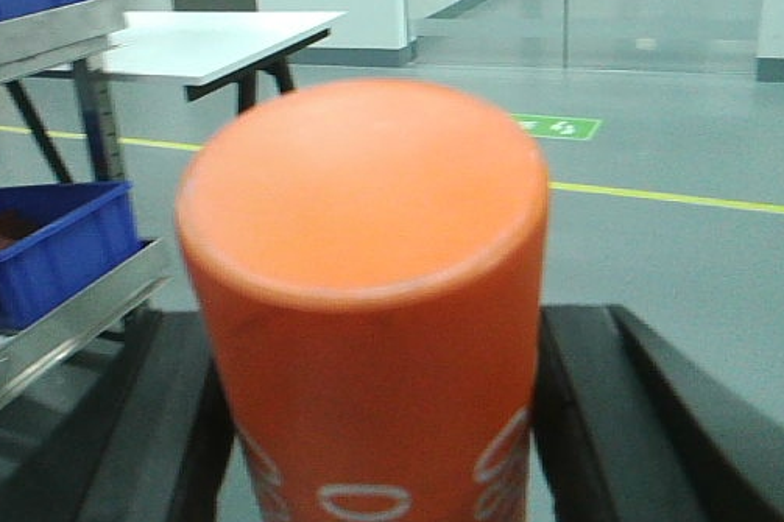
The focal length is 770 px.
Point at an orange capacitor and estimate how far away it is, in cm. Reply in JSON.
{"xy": [367, 315], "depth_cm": 7.3}
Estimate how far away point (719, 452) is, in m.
0.073
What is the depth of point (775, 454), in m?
0.073
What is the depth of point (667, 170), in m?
3.002
